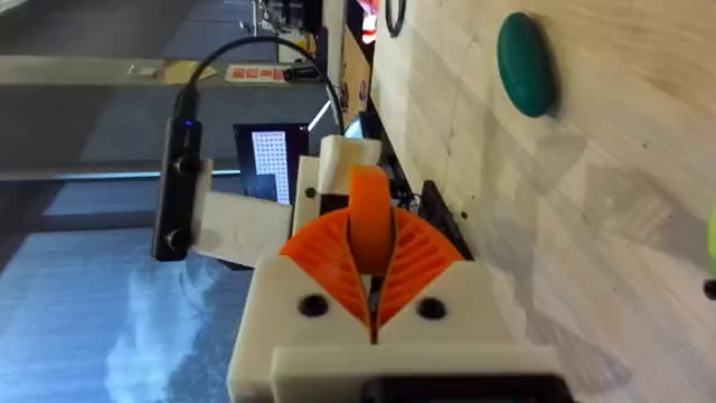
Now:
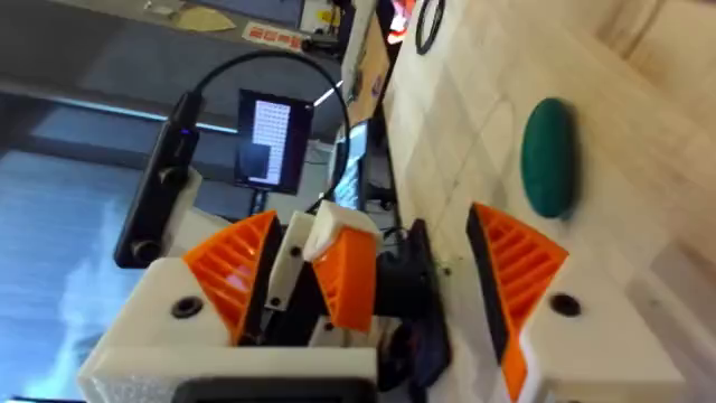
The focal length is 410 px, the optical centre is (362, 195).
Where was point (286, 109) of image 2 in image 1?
[282, 135]
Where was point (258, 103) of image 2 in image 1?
[254, 135]
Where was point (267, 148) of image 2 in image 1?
[272, 176]
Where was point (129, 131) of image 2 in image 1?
[136, 193]
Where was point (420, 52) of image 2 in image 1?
[393, 34]
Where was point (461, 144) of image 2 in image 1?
[448, 96]
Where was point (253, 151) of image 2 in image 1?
[259, 182]
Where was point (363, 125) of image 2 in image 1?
[356, 121]
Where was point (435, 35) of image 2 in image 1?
[403, 13]
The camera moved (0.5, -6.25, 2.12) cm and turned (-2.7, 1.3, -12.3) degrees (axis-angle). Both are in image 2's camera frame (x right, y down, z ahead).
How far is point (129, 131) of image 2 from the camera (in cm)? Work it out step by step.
Same point in image 1: (136, 193)
Lens distortion: small
Without the rotation = (136, 193) rotated by (2.7, -1.3, 12.3) degrees = (131, 124)
Disparity in y = 124 - 131 = -7 px, too small to triangulate
Estimated depth: about 300.2 cm
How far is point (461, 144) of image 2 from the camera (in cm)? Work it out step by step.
Same point in image 1: (448, 96)
Lens distortion: small
Without the rotation = (448, 96) rotated by (2.7, -1.3, 12.3) degrees = (461, 96)
Disparity in y = 96 - 144 = -48 px
Pixels from centre = 96 - 195 = -99 px
Depth = (focal length * move down - pixels from centre * move ahead) / disparity = (410 * (-6.25) - (-99) * 2.12) / (-48) = (-2562.5 - (-209.88)) / (-48) = -2352.62 / (-48) = 49.0 cm
